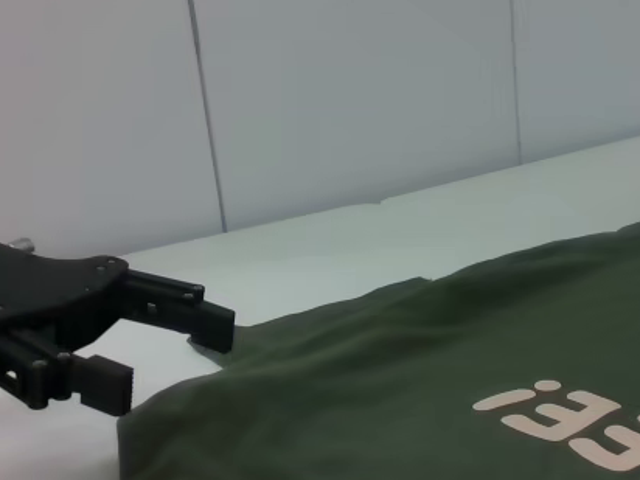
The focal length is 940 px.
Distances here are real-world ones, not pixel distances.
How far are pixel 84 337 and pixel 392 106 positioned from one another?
62.9cm

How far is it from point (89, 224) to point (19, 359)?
1.644ft

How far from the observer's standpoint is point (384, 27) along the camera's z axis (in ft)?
3.31

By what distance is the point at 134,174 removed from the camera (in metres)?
0.91

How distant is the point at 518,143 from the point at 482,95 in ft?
0.26

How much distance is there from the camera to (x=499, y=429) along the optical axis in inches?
17.14

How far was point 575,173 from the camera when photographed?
1018mm

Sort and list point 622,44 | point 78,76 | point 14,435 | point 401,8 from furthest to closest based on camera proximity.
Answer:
point 622,44 > point 401,8 > point 78,76 > point 14,435

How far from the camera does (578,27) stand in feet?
3.72

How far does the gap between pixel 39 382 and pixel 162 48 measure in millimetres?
555

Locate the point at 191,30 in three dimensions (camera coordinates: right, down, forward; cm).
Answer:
(-12.2, -20.1, 91.6)

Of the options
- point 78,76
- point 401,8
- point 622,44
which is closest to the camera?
point 78,76

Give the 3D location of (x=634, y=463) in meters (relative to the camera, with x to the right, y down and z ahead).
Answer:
(0.133, 0.094, 0.391)

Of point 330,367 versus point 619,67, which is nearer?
point 330,367

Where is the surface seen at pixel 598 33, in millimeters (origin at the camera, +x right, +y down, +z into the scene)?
(345, -256, 1149)

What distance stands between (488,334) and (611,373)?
0.303ft

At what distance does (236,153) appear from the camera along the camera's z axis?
37.56 inches

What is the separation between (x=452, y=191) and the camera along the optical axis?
1004mm

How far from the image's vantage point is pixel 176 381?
56.9 cm

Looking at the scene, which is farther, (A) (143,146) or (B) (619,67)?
(B) (619,67)

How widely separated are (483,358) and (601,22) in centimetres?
75.3

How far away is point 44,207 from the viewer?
880mm
